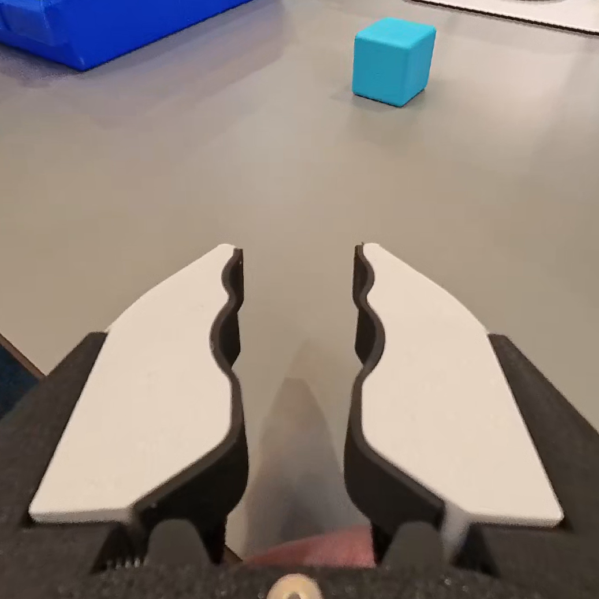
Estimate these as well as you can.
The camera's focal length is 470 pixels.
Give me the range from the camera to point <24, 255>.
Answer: 9.0 inches.
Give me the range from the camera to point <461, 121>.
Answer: 12.0 inches.
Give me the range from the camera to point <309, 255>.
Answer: 8.8 inches.
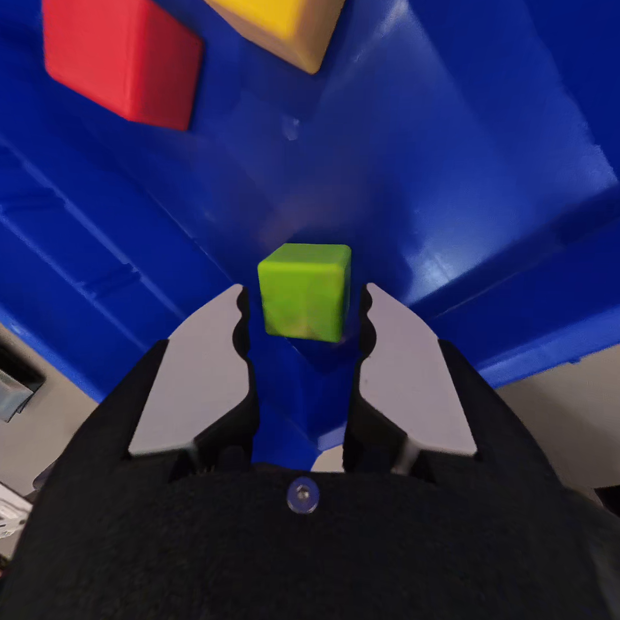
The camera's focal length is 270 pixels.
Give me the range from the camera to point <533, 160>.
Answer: 4.7 inches.
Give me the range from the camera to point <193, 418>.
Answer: 2.6 inches.
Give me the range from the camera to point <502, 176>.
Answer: 4.9 inches.
